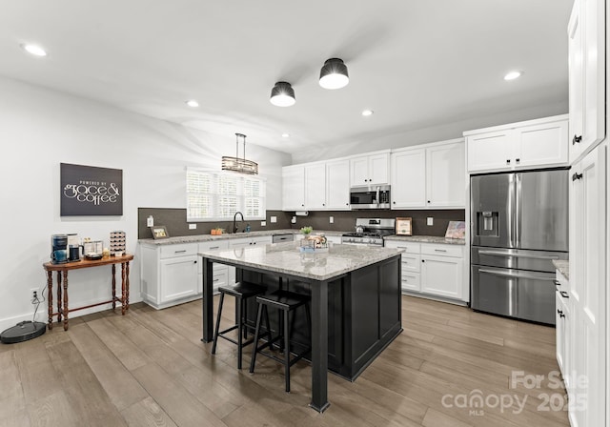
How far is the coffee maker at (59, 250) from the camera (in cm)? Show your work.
Opposite edges: (59, 234), (59, 263)
Physical size ~ 32.5 cm
Apparent size = 263 - 234 = 29 px
Focal length ~ 280 px
Depth = focal length * physical size / apparent size = 280 * 32.5 / 29 = 313.8 cm
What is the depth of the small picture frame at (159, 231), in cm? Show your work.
Opposite edges: (151, 232), (168, 232)
Physical size ~ 25.2 cm
Apparent size = 168 - 151 = 17 px
Depth = focal length * physical size / apparent size = 280 * 25.2 / 17 = 415.1 cm
